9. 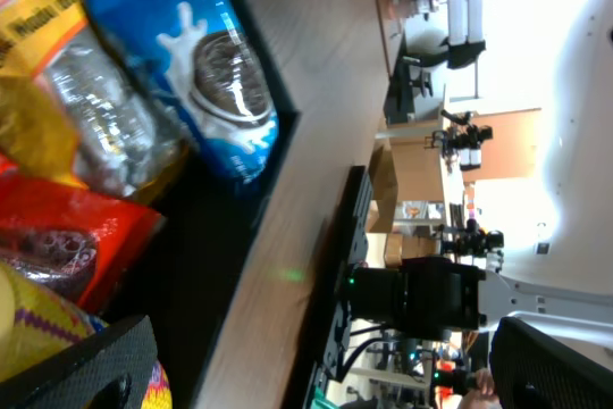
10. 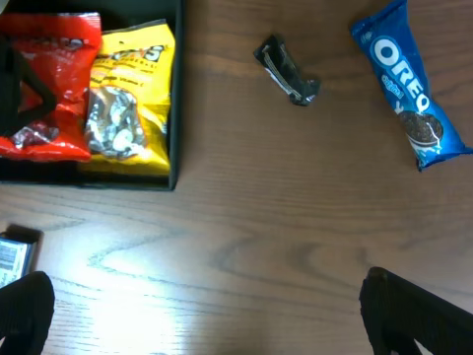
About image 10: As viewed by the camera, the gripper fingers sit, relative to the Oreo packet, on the left.
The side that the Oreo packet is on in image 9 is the left.
